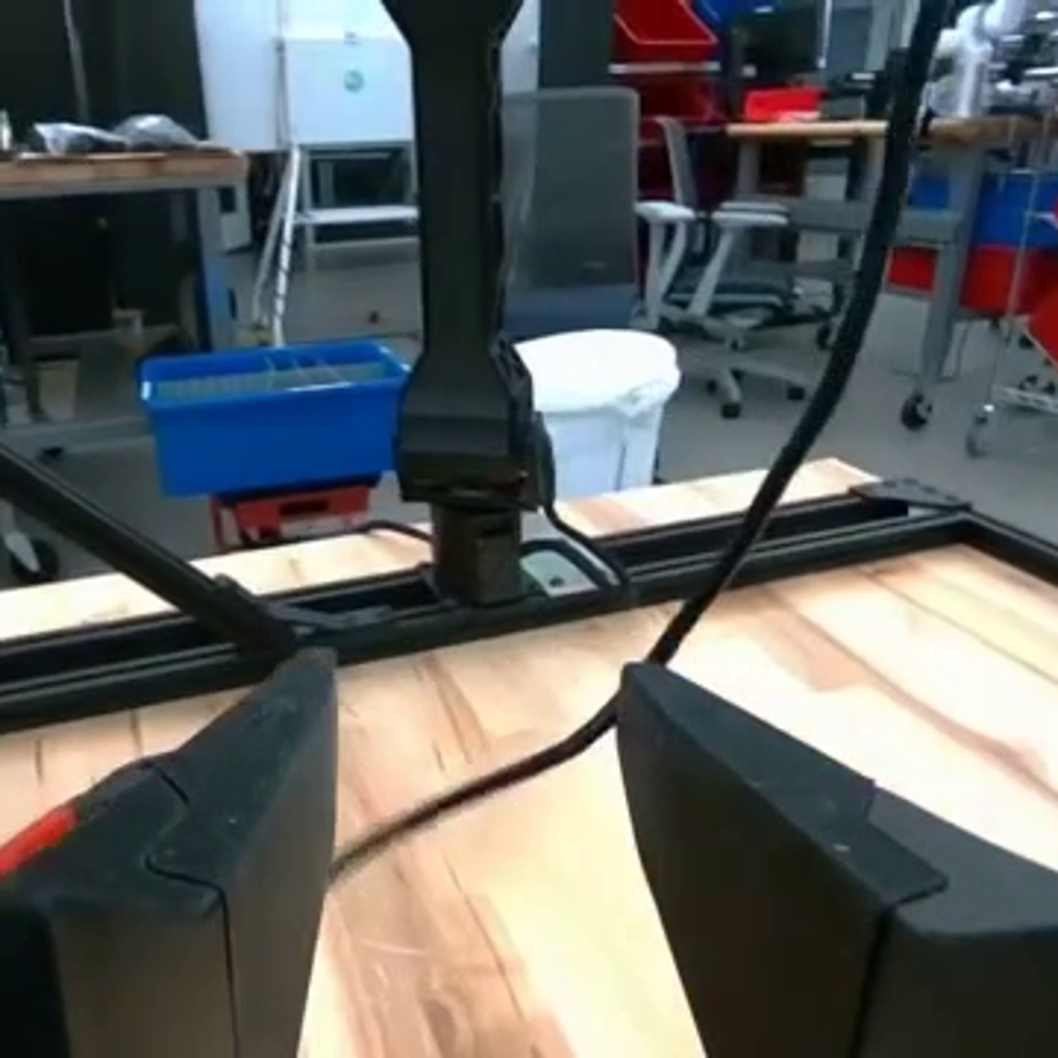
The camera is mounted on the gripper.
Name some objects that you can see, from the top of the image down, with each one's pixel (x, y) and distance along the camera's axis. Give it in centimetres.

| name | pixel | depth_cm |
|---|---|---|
| red plastic bin | [762, 104] | 384.1 |
| black office chair | [568, 154] | 282.5 |
| white trash bin | [601, 395] | 170.3 |

